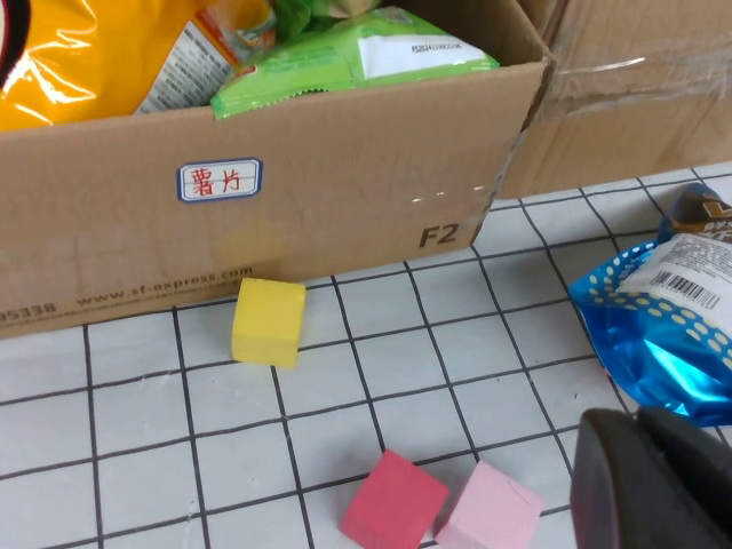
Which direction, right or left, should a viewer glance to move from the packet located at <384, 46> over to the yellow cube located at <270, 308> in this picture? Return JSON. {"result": "left"}
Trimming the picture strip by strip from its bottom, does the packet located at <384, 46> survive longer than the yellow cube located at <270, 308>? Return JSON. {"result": "yes"}
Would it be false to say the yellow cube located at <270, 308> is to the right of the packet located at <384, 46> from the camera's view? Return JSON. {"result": "yes"}
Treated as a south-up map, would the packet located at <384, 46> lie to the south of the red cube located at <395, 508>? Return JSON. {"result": "yes"}
